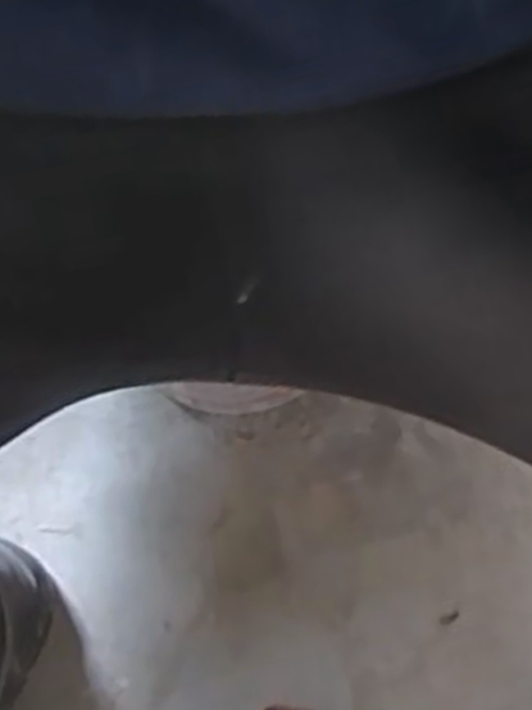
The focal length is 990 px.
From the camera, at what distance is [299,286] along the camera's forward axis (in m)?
0.283

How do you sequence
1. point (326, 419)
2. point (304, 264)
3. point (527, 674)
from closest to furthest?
point (304, 264) < point (527, 674) < point (326, 419)

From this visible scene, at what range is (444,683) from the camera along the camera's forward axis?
600mm

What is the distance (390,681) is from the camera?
1.978 feet

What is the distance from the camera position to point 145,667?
0.613 metres

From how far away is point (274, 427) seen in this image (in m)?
0.667

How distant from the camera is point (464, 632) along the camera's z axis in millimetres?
612

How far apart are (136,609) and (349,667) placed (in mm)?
136

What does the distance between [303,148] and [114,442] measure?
1.438ft

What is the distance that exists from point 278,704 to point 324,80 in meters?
0.438

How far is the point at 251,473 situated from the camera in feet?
2.152

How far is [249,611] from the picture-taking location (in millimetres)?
620

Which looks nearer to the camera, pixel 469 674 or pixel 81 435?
pixel 469 674

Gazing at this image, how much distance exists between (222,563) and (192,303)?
1.244ft

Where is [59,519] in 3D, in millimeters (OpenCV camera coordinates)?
(-134, 107, 656)

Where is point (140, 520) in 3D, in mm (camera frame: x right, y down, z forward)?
(-81, 108, 652)

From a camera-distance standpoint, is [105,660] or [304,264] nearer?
[304,264]

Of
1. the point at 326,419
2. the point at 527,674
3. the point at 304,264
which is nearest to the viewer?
the point at 304,264

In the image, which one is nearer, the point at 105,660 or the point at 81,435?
the point at 105,660

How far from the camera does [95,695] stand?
60.7 cm

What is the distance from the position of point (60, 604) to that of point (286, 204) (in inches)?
16.84

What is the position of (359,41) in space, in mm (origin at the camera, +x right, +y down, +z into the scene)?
(25, -83, 257)

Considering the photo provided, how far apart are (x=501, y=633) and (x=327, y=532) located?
0.124m
